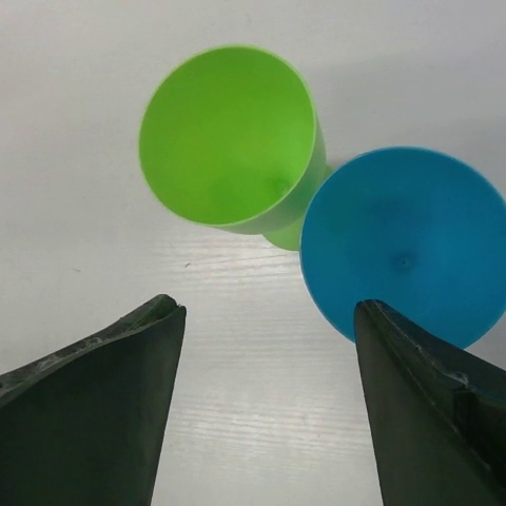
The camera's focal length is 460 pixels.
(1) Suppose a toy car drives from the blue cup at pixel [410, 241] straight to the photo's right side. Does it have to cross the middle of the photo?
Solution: no
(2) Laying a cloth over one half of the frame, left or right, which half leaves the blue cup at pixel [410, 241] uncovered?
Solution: left
